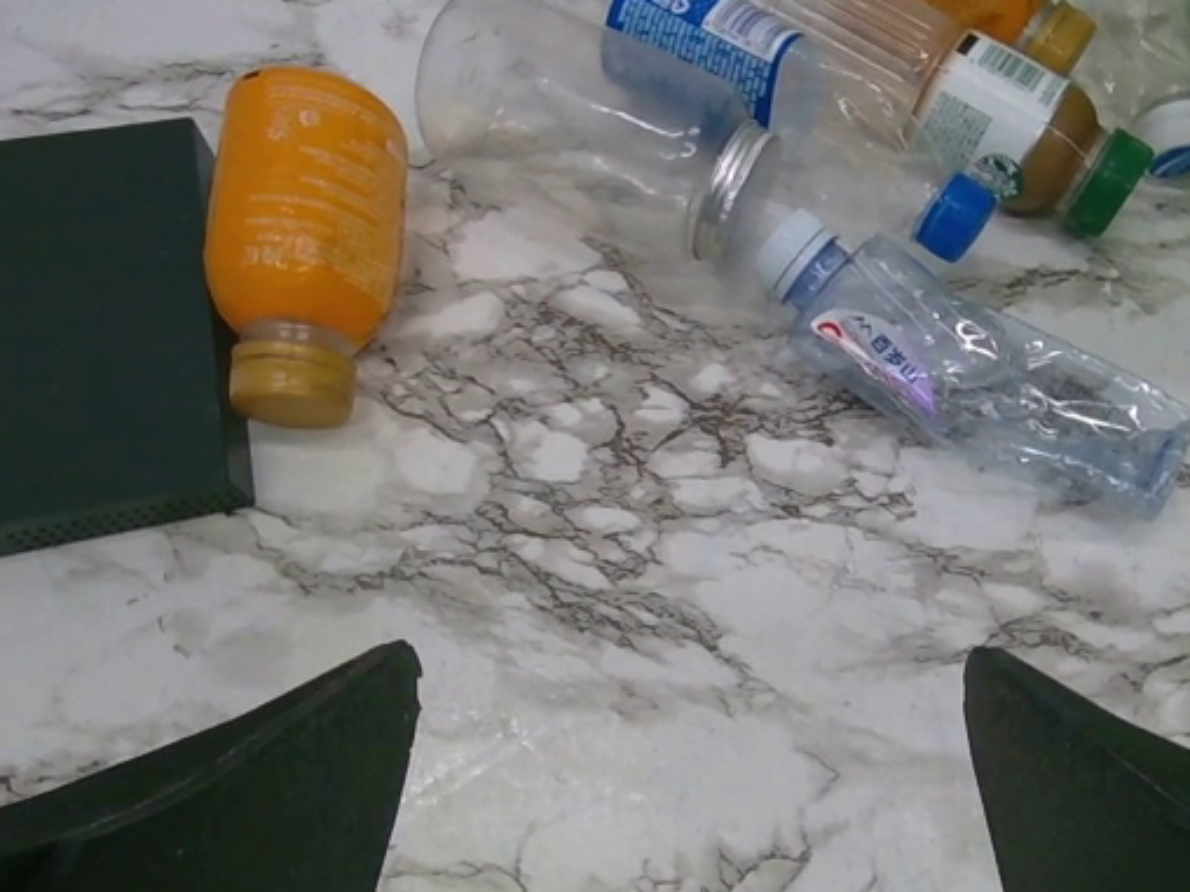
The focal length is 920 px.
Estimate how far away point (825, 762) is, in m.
0.316
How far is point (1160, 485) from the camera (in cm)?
32.6
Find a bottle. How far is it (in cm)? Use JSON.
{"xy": [310, 172], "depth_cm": 31.0}
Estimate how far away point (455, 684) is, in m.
0.314
